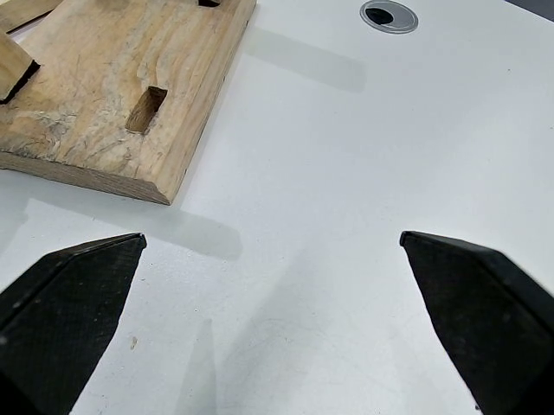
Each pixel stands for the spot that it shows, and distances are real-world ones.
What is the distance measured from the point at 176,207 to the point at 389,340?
0.143 metres

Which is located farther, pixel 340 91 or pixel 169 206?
pixel 340 91

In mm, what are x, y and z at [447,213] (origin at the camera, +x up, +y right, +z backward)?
(7, 111, -169)

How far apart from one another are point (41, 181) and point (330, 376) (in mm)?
205

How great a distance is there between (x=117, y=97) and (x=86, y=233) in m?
0.084

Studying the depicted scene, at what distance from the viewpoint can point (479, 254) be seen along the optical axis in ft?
0.211

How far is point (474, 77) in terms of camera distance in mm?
226

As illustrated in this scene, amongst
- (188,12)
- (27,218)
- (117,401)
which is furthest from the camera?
(188,12)

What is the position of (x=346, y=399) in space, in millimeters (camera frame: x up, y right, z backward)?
(-84, 35, -127)

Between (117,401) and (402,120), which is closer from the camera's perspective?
(117,401)

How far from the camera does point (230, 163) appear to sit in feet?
0.586

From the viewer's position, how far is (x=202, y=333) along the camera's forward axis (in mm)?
135

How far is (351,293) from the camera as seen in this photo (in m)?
0.147

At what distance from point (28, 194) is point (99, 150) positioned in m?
0.064

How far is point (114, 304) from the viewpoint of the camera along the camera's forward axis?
0.081 m

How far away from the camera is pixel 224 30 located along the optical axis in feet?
0.629

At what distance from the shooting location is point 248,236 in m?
0.158

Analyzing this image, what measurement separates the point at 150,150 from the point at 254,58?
13.6cm

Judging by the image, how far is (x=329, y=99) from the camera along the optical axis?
206 millimetres

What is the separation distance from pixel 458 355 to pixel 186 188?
156 millimetres

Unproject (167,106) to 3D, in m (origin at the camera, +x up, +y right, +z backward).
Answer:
(0.071, -0.065, -0.160)

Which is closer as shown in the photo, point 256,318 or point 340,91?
point 256,318

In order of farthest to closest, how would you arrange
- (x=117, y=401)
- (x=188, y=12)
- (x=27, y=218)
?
(x=188, y=12) → (x=27, y=218) → (x=117, y=401)
